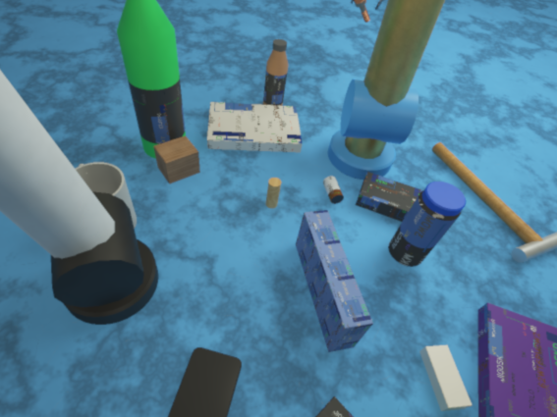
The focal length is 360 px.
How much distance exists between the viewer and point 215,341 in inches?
19.22

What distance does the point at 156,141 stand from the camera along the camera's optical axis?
2.217ft

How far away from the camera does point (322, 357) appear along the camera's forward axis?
0.492m

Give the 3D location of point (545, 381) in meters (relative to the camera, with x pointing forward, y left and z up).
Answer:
(0.481, -0.358, -0.232)

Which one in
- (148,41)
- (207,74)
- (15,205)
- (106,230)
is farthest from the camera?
(207,74)

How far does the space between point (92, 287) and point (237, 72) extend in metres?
0.717

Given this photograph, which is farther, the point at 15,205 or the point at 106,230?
the point at 106,230

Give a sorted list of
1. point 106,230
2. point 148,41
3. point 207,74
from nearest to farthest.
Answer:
point 106,230 < point 148,41 < point 207,74

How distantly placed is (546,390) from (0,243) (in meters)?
0.816

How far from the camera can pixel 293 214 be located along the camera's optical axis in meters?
0.657

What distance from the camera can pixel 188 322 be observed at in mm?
502

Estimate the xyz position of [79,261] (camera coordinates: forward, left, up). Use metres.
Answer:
(0.388, 0.223, -0.059)

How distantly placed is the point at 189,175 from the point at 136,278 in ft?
0.929

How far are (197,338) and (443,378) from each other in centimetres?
33.5

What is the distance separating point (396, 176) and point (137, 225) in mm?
525

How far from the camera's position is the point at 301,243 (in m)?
0.578

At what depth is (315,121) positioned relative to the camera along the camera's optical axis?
33.65 inches

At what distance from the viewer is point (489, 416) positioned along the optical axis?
44.4cm

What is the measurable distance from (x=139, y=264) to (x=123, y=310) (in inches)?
3.19

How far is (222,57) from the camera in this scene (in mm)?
1002

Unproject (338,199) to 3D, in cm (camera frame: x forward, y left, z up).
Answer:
(67.8, -11.3, 1.6)

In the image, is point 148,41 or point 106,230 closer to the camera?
point 106,230

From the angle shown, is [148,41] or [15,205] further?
[148,41]
